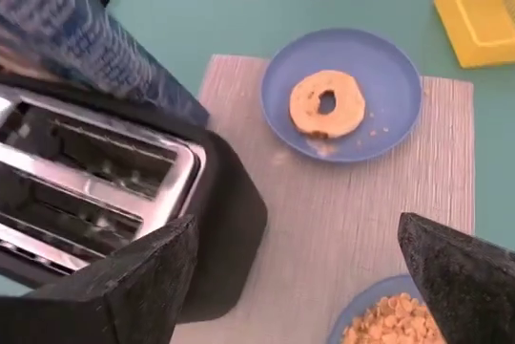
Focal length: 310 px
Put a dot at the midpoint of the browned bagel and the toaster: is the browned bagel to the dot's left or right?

right

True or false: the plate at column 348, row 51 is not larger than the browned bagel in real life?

false

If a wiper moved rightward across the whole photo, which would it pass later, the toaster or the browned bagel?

the browned bagel

